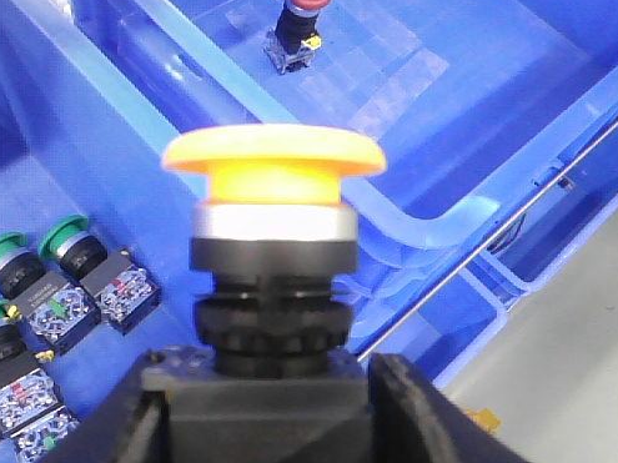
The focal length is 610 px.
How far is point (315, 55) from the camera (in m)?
0.545
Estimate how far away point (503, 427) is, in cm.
123.4
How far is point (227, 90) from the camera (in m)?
0.297
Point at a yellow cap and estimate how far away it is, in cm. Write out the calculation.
Location: (255, 162)
Opposite edges: (162, 164), (385, 164)
Span in the image = 385 - 162 = 223 px
Actual span ≈ 3.2 cm
Depth = focal length · actual span / span in the image = 610 · 3.2 / 223 = 8.8 cm
